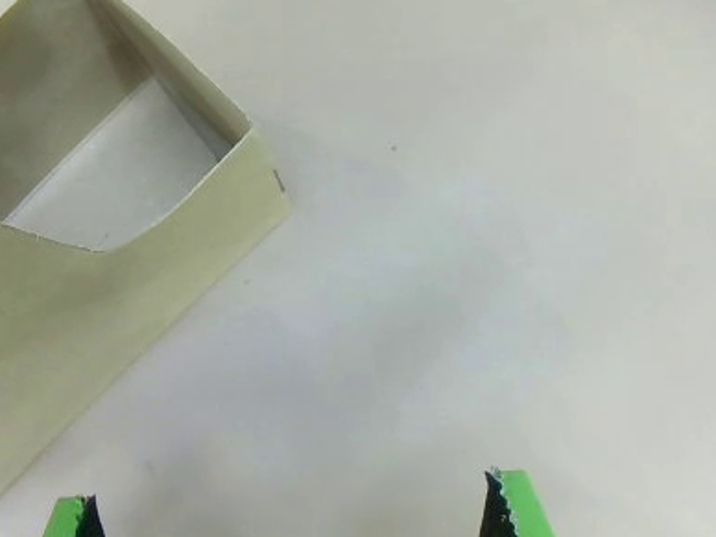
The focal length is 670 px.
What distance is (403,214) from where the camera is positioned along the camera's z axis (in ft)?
0.811

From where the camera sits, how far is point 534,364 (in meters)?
0.237

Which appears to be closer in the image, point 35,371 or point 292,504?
point 35,371

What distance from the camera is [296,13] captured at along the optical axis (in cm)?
26.2

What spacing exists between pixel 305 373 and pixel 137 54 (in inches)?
5.32

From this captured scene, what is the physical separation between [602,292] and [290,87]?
14.2 cm

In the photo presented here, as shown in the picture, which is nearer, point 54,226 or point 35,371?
point 35,371

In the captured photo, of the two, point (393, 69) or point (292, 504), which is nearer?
point (292, 504)

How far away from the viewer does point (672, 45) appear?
0.256 m

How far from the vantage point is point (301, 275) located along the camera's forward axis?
0.245 metres

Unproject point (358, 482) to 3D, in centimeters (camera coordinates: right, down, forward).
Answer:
(0.1, 7.7, 23.2)

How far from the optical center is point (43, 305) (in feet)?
0.505

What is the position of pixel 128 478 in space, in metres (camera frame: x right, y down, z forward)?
(-0.086, 0.079, 0.234)

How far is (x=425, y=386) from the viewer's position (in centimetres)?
23.7

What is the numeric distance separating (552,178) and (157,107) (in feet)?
0.514

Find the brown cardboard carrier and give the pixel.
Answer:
[117, 261]

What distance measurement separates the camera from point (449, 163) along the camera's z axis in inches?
9.84

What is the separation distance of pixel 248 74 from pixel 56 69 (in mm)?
79
